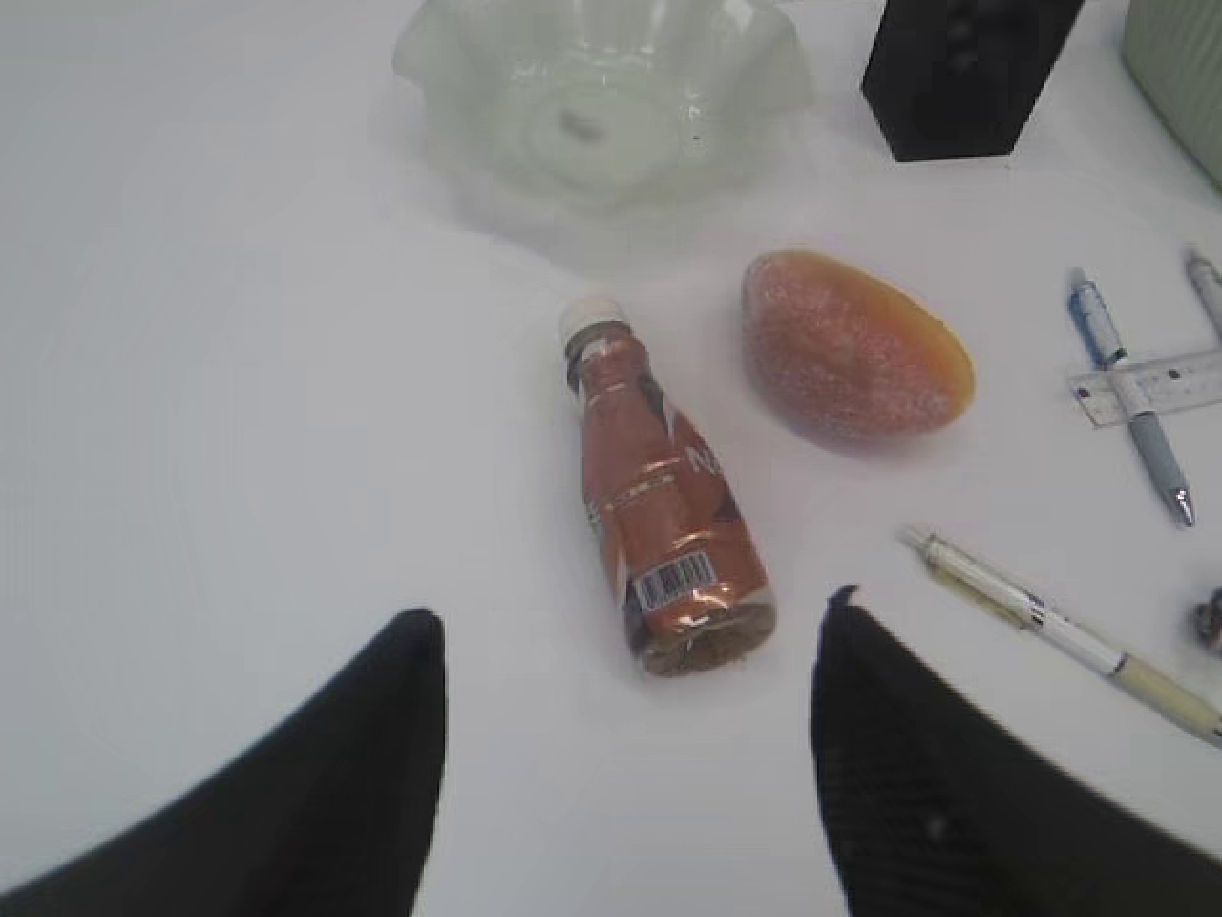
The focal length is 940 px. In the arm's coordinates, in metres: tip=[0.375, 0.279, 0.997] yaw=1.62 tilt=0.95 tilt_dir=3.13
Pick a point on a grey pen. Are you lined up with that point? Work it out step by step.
Grey pen: pixel (1089, 306)
Where the gripper would land if lowered straight down: (557, 909)
Gap right in the picture: about 0.253 m
Gap up in the picture: about 0.274 m
Picture right, in the arm's axes = (cos(yaw), sin(yaw)) = (cos(1.62), sin(1.62)) = (-0.049, 0.999)
Picture up, in the arm's axes = (-sin(yaw), cos(yaw)) = (-0.999, -0.049)
Move = gap right * picture right + gap up * picture up = 0.253 * (-0.049, 0.999) + 0.274 * (-0.999, -0.049) = (-0.286, 0.239) m
Goal = tip + move = (0.375, 0.279) + (-0.286, 0.239) = (0.089, 0.518) m
Length of the move = sqrt((-0.286)^2 + 0.239^2) = 0.373 m
Lined up (within 0.02 m)? 0.373 >= 0.02, so no
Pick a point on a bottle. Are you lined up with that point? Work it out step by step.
Bottle: pixel (684, 572)
Where the gripper would land if lowered straight down: (557, 909)
Gap right in the picture: about 0.038 m
Gap up in the picture: about 0.098 m
Picture right, in the arm's axes = (cos(yaw), sin(yaw)) = (cos(1.62), sin(1.62)) = (-0.049, 0.999)
Picture up, in the arm's axes = (-sin(yaw), cos(yaw)) = (-0.999, -0.049)
Move = gap right * picture right + gap up * picture up = 0.038 * (-0.049, 0.999) + 0.098 * (-0.999, -0.049) = (-0.100, 0.033) m
Goal = tip + move = (0.375, 0.279) + (-0.100, 0.033) = (0.275, 0.312) m
Length of the move = sqrt((-0.100)^2 + 0.033^2) = 0.105 m
Lined up (within 0.02 m)? 0.105 >= 0.02, so no
